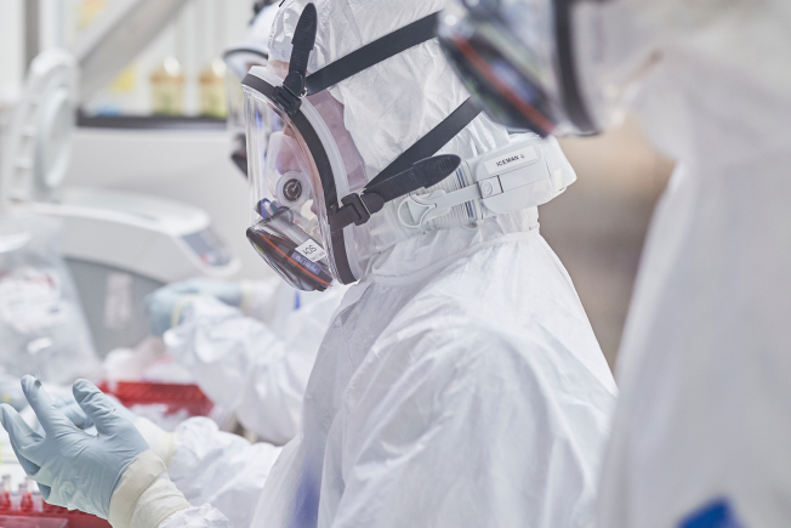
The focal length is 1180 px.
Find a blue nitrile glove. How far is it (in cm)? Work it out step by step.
Location: (73, 448)
Edge pixels: (1, 404), (117, 483)
Span in pixels = sqrt((117 - 1)**2 + (483 - 404)**2) = 140 px
Physical span ~ 12.7 cm
Depth = focal length * physical span / span in pixels = 1180 * 12.7 / 140 = 107.0 cm
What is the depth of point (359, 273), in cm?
106.2
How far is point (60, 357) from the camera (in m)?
1.519
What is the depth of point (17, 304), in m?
1.469
